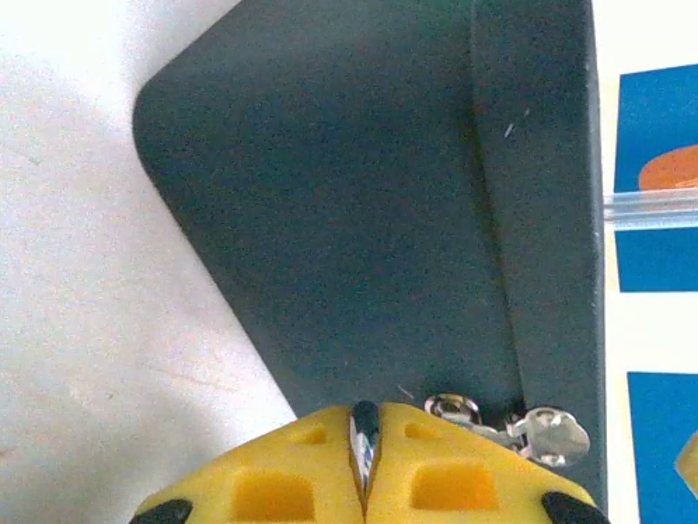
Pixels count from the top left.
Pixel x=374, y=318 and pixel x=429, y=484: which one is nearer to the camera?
Should be pixel x=429, y=484.
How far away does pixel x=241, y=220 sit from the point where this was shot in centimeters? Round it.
Roughly 10 cm.
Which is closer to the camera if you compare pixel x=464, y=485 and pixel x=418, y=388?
That's pixel x=464, y=485.
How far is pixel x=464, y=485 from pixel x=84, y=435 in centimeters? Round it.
Around 6 cm, point to point.
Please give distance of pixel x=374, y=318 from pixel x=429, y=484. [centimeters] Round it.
Approximately 4 cm.
